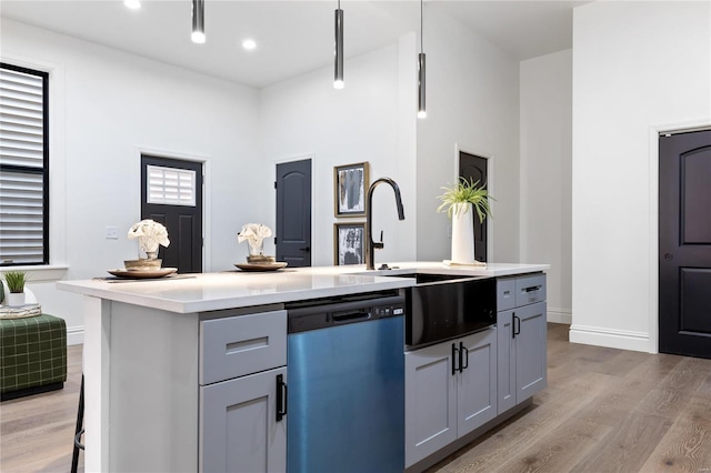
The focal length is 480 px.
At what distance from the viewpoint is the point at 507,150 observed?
5.81m

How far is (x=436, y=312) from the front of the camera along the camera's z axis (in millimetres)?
2082

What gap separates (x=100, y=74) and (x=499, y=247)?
466cm

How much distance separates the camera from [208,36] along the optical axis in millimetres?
4742

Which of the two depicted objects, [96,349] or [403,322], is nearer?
[96,349]

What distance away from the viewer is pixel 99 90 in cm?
487

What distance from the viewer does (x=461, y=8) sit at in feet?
15.2

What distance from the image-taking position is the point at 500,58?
18.6 ft

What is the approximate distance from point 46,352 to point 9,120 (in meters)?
2.42

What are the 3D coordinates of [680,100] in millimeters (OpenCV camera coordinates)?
(2755, -1154, 4105)

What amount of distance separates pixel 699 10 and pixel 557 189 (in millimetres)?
2214

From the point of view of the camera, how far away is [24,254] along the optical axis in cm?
443

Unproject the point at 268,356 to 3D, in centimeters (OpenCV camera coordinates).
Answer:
(-26, 36, 145)

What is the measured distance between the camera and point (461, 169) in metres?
5.07

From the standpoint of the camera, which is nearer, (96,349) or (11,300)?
(96,349)

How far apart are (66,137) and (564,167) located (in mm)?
5301

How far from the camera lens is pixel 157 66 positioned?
211 inches

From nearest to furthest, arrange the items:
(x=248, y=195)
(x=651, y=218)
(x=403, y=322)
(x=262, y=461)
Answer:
(x=262, y=461)
(x=403, y=322)
(x=651, y=218)
(x=248, y=195)

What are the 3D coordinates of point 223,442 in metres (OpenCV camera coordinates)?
(-0.36, 0.57, 1.33)

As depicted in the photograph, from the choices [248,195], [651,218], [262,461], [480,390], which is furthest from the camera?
[248,195]

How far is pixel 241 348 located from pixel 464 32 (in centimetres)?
463

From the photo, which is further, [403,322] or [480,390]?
[480,390]

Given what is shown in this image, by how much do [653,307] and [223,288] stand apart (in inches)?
159
